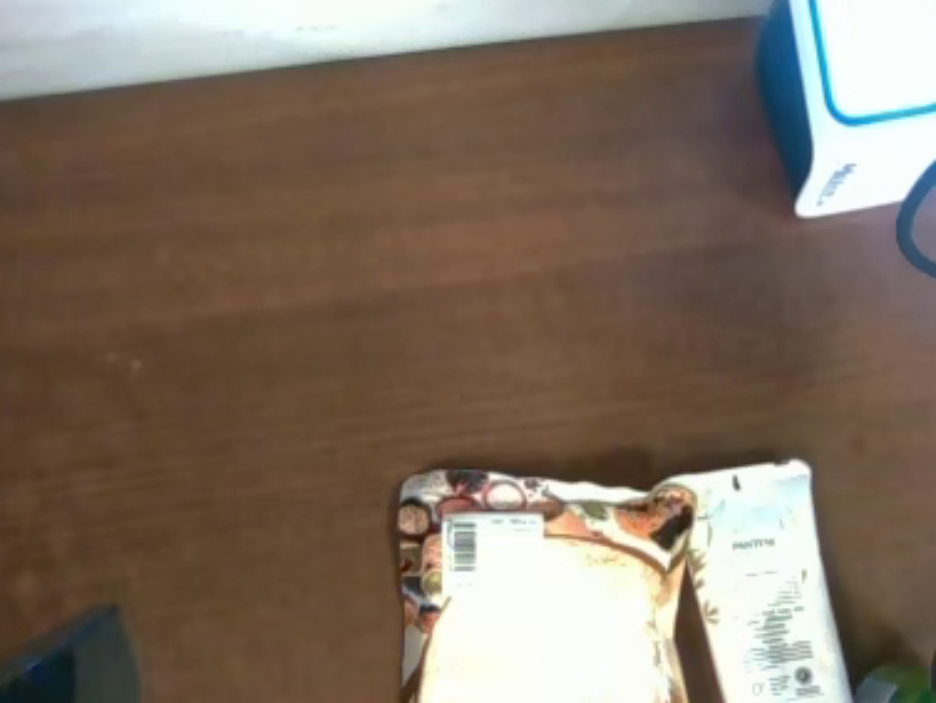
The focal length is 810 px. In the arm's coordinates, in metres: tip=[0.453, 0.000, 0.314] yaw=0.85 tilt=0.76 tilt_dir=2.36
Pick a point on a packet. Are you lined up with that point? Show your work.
Packet: at (542, 560)
Spot straight below the gripper: (505, 617)
Error right in the picture ≈ 0.018 m
Error up in the picture ≈ 0.026 m
Picture right, in the arm's axes = (cos(yaw), sin(yaw)) = (cos(0.85), sin(0.85)) = (0.660, 0.751)
Picture up, in the arm's axes = (-sin(yaw), cos(yaw)) = (-0.751, 0.660)
Move = error right * picture right + error up * picture up = 0.018 * (0.660, 0.751) + 0.026 * (-0.751, 0.660) = (-0.008, 0.031) m
New position = tip + move = (0.453, 0.000) + (-0.008, 0.031) = (0.445, 0.031) m
Distance to move = sqrt((-0.008)^2 + 0.031^2) = 0.032 m
Lined up (within 0.02 m)? 0.032 >= 0.02, so no
